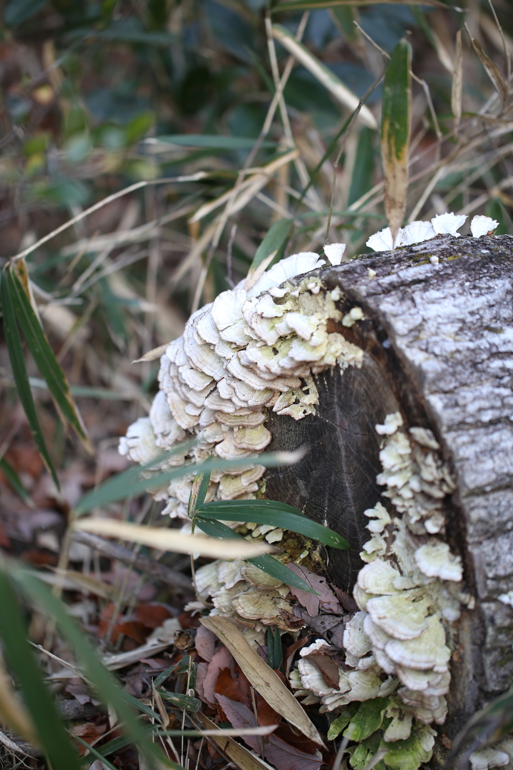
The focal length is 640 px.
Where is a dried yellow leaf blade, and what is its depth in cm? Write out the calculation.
Position in the image: (397, 134)
Edge pixels: (392, 240), (400, 40)
Size in pixels = √((400 − 392)² + (240 − 40)²) = 200 px
Physical size ≈ 13.8 cm
Distance from the camera = focal length × physical size ÷ size in pixels = 640 × 13.8 ÷ 200 = 44.2 cm
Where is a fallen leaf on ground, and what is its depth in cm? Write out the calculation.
Position in the image: (262, 676)
Edge pixels: (211, 617), (322, 745)
Size in pixels = √((322 − 211)² + (745 − 617)²) = 169 px
Physical size ≈ 10.4 cm
Distance from the camera = focal length × physical size ÷ size in pixels = 640 × 10.4 ÷ 169 = 39.4 cm
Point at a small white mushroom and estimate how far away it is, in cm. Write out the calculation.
Position in the image: (439, 562)
Edge pixels: (415, 551), (462, 574)
Size in pixels = √((462 − 415)² + (574 − 551)²) = 52 px
Physical size ≈ 2.7 cm
Distance from the camera = focal length × physical size ÷ size in pixels = 640 × 2.7 ÷ 52 = 33.2 cm
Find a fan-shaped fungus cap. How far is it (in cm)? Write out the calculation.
Position in the image: (422, 649)
Edge pixels: (389, 656), (445, 643)
Size in pixels = √((445 − 389)² + (656 − 643)²) = 57 px
Physical size ≈ 3.0 cm
Distance from the camera = focal length × physical size ÷ size in pixels = 640 × 3.0 ÷ 57 = 33.7 cm
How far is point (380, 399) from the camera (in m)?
0.36
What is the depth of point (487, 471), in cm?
32.7
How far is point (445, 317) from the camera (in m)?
0.35
